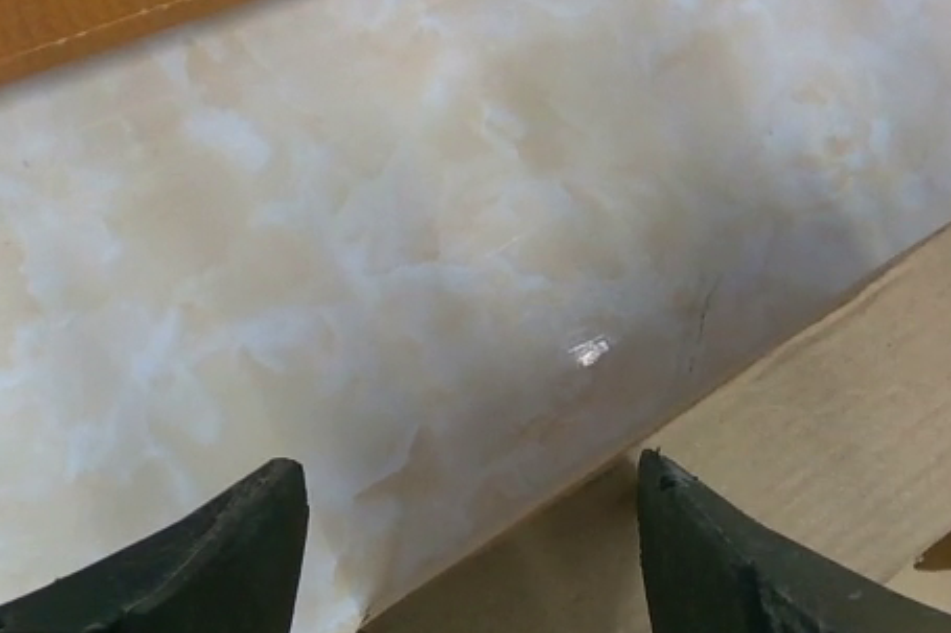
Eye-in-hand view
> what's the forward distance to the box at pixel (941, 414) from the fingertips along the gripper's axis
1.5 centimetres
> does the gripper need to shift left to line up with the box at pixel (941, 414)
No
